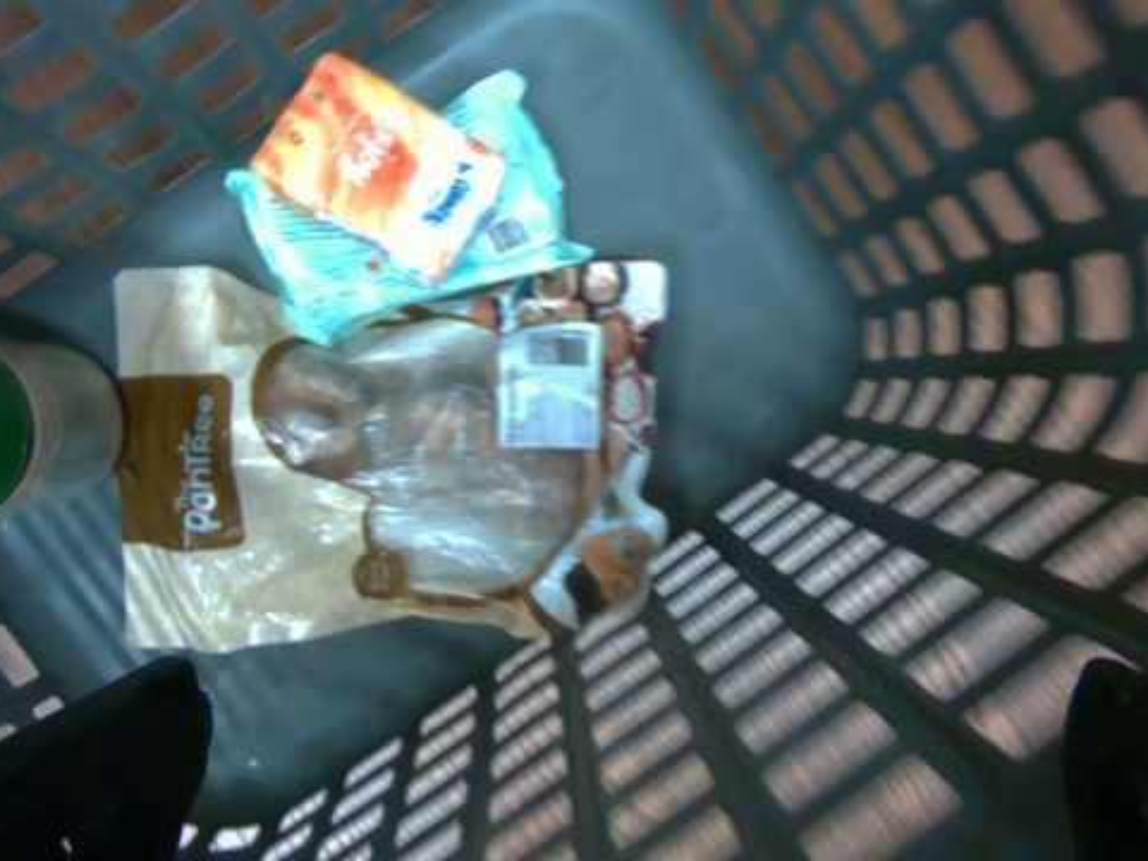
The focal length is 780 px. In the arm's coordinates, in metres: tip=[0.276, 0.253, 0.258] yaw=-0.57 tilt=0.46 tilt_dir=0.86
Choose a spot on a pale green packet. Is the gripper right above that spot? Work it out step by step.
Pale green packet: at (347, 288)
Where the gripper would land: (562, 516)
Gap right in the image ≈ -0.085 m
Gap up in the image ≈ 0.089 m
Image right, in the arm's axes = (cos(yaw), sin(yaw)) = (cos(-0.57), sin(-0.57)) = (0.842, -0.540)
Image up, in the arm's axes = (-sin(yaw), cos(yaw)) = (0.540, 0.842)
Move = gap right * image right + gap up * image up = -0.085 * (0.842, -0.540) + 0.089 * (0.540, 0.842) = (-0.024, 0.121) m
Target = tip + move = (0.276, 0.253) + (-0.024, 0.121) = (0.252, 0.374) m
Distance to move = sqrt((-0.024)^2 + 0.121^2) = 0.123 m
Lined up (within 0.02 m)? 0.123 >= 0.02, so no
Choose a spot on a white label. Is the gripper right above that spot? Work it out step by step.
White label: at (548, 355)
Where the gripper would land: (562, 516)
Gap right in the image ≈ -0.006 m
Gap up in the image ≈ 0.064 m
Image right, in the arm's axes = (cos(yaw), sin(yaw)) = (cos(-0.57), sin(-0.57)) = (0.842, -0.540)
Image up, in the arm's axes = (-sin(yaw), cos(yaw)) = (0.540, 0.842)
Move = gap right * image right + gap up * image up = -0.006 * (0.842, -0.540) + 0.064 * (0.540, 0.842) = (0.030, 0.057) m
Target = tip + move = (0.276, 0.253) + (0.030, 0.057) = (0.306, 0.310) m
Distance to move = sqrt(0.030^2 + 0.057^2) = 0.064 m
Lined up (within 0.02 m)? 0.064 >= 0.02, so no
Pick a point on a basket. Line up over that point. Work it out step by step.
Basket: at (991, 206)
Where the gripper would land: (562, 516)
Gap right in the image ≈ 0.119 m
Gap up in the image ≈ 0.099 m
Image right, in the arm's axes = (cos(yaw), sin(yaw)) = (cos(-0.57), sin(-0.57)) = (0.842, -0.540)
Image up, in the arm's axes = (-sin(yaw), cos(yaw)) = (0.540, 0.842)
Move = gap right * image right + gap up * image up = 0.119 * (0.842, -0.540) + 0.099 * (0.540, 0.842) = (0.154, 0.019) m
Target = tip + move = (0.276, 0.253) + (0.154, 0.019) = (0.430, 0.272) m
Distance to move = sqrt(0.154^2 + 0.019^2) = 0.155 m
Lined up to begin with (within 0.02 m)? 0.155 >= 0.02, so no
